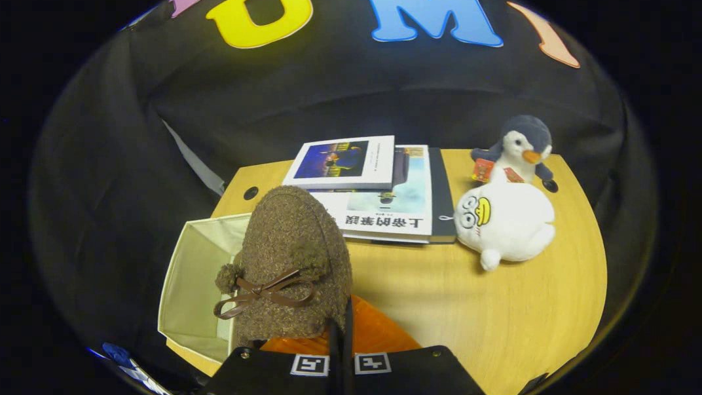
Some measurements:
how far apart the wooden table near column 506, row 297 and the open cream box near column 195, row 277
Answer: 59.9 centimeters.
Along the camera's depth axis, how much farther is the wooden table near column 506, row 297 than the brown fuzzy shoe near column 293, row 264?
Answer: 15.9 centimeters.
In terms of distance to the camera, which is greater: the surface at column 305, row 217 or the open cream box near column 195, row 277?
Answer: The open cream box near column 195, row 277.
Is the surface at column 480, row 246 nearer the camera than the books near column 375, row 198 is? Yes or no?
Answer: Yes.
